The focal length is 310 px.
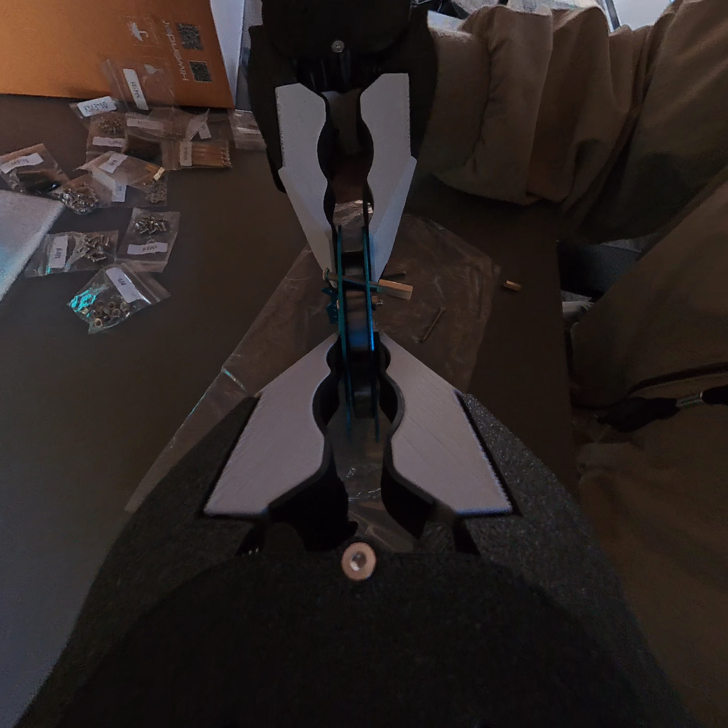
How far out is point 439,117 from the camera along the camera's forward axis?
25.2 cm

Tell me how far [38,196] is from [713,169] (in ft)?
1.801

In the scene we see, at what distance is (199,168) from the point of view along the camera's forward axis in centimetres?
29.0

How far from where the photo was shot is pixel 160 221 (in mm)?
260

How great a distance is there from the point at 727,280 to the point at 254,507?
0.326m

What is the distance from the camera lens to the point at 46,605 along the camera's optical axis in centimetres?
16.3

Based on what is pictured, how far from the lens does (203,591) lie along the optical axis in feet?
0.156

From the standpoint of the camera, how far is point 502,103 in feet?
0.822

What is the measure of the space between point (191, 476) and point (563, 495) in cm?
8.3

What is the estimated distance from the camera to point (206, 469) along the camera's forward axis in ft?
0.235

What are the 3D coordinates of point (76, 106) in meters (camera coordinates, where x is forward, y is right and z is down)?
(0.284, -0.267, -0.239)

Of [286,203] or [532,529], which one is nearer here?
[532,529]

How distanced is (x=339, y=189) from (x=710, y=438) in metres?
0.298

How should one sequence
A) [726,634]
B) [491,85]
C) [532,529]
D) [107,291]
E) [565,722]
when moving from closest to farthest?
[565,722]
[532,529]
[726,634]
[107,291]
[491,85]

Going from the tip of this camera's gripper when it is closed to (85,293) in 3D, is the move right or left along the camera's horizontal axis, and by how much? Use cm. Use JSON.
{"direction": "left", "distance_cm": 20.5}

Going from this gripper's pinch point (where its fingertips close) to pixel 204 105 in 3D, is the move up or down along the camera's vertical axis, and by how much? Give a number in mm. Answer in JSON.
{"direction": "up", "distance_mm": 252}

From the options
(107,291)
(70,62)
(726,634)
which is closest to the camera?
(726,634)

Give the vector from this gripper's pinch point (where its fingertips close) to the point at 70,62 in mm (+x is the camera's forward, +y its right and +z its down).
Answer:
(121, -263, -256)

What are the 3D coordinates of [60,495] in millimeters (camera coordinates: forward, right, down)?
(182, -181, 78)

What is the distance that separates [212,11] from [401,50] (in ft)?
0.768

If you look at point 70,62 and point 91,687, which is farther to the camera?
point 70,62

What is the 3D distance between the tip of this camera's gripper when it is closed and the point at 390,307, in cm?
11.6

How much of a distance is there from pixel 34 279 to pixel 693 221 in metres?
0.505

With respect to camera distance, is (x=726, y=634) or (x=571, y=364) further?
(x=571, y=364)

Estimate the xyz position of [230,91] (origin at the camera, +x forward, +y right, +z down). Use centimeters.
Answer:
(30.7, -13.4, -27.4)

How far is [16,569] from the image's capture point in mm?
167

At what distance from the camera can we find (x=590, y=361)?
0.318 m
